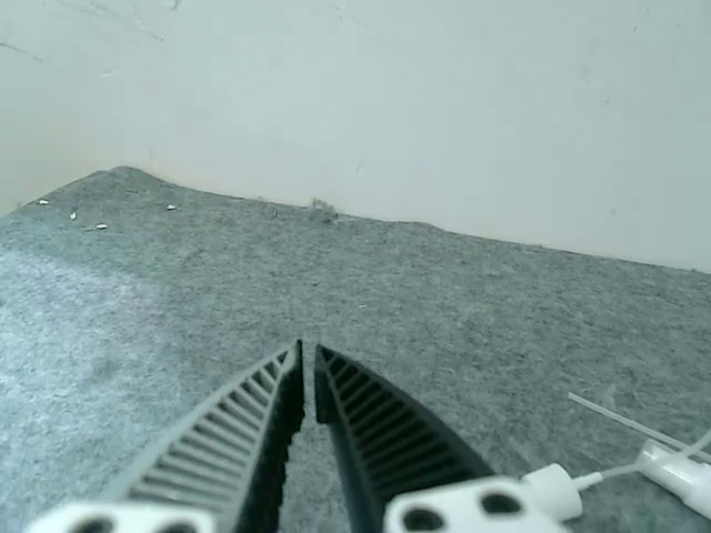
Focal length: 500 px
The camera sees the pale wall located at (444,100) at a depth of 46.2 centimetres.
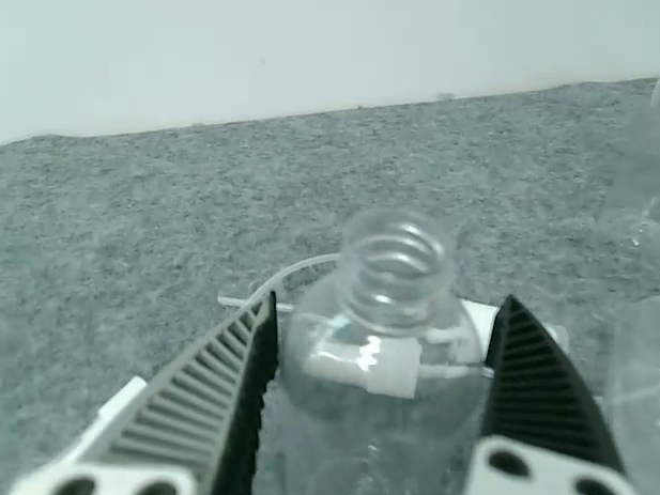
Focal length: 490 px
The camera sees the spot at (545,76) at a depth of 41.0 centimetres.
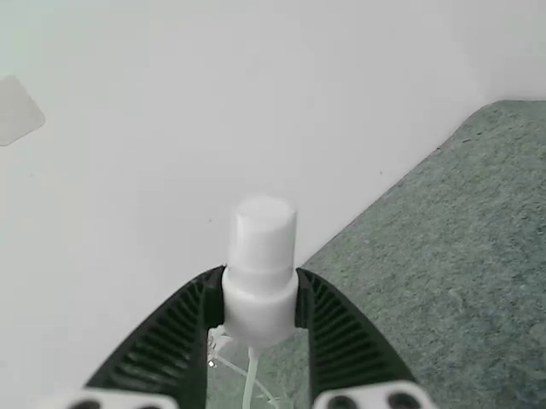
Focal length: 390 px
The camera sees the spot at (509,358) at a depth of 20.1 centimetres.
